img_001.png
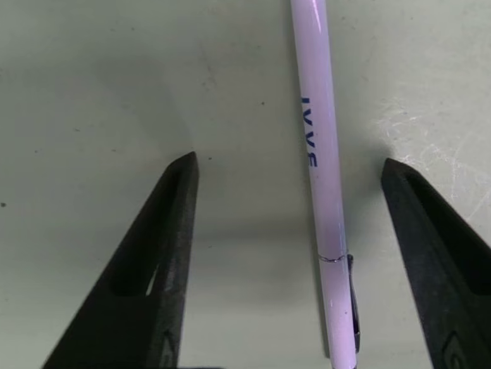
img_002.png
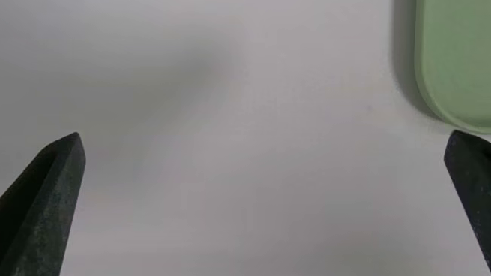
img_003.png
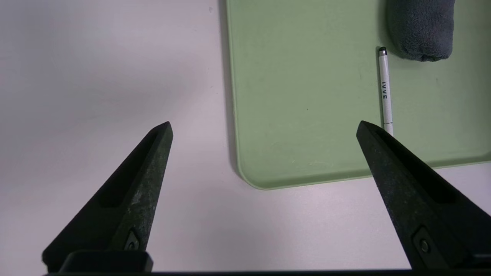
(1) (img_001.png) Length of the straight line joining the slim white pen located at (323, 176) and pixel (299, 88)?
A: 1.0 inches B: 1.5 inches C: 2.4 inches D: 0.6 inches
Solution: A
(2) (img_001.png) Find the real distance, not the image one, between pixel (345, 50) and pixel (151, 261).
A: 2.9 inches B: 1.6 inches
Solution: A
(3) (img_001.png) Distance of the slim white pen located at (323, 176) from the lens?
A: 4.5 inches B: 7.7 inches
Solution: A
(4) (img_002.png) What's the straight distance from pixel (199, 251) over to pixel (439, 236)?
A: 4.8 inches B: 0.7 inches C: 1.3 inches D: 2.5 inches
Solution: A
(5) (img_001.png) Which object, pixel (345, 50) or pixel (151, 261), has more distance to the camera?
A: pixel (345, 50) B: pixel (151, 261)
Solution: A
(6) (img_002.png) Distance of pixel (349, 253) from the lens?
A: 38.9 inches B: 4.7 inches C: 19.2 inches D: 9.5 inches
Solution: D
